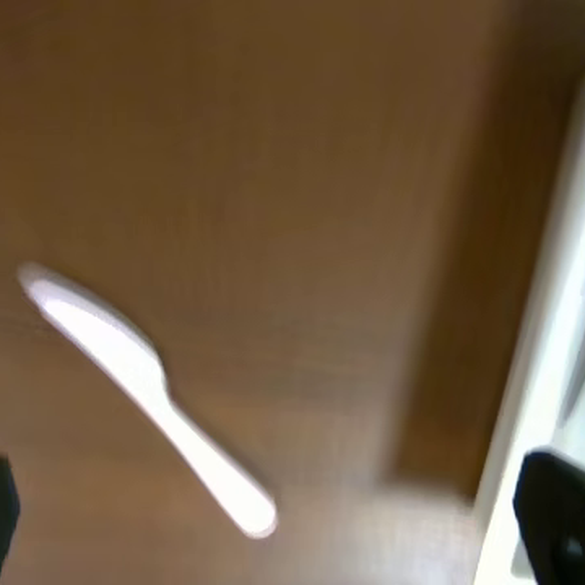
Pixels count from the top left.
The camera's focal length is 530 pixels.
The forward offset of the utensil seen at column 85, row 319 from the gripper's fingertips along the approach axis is 7.2 in.
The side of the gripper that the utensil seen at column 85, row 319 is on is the left.
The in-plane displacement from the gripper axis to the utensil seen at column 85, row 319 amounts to 4.0 in to the left and 2.7 in down.
